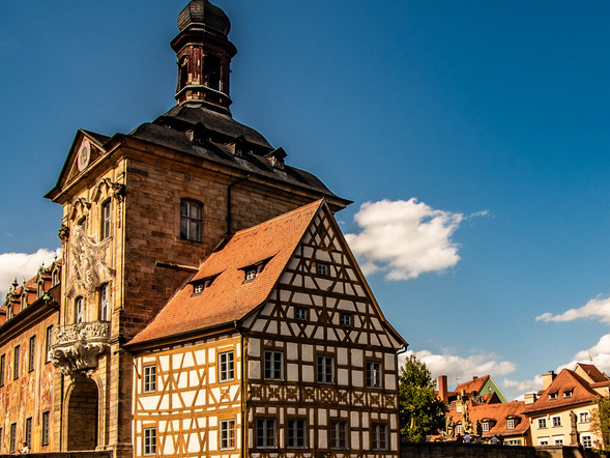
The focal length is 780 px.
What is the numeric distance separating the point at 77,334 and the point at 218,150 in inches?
318

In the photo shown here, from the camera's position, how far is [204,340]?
20.3 meters

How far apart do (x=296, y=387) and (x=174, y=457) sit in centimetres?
386

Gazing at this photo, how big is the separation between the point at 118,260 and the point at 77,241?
3.98 m

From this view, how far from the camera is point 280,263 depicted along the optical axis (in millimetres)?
20546

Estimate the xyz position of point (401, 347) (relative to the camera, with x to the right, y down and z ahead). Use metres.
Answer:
(2.78, 3.41, 21.81)

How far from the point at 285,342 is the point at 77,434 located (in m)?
10.6

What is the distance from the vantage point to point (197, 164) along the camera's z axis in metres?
26.5

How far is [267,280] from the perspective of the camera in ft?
66.8

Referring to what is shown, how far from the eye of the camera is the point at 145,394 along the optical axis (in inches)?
871

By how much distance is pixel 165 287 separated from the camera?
24932 millimetres

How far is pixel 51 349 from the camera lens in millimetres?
25848

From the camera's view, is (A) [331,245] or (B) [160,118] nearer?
(A) [331,245]

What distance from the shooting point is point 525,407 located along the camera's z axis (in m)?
59.1

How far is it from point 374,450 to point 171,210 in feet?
33.8

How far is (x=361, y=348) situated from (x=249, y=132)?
514 inches

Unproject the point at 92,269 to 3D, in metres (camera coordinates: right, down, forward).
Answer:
(-6.69, 1.47, 26.10)

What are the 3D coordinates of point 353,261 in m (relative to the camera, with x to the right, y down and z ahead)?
(1.41, 0.97, 21.78)

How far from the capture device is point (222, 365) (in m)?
19.5
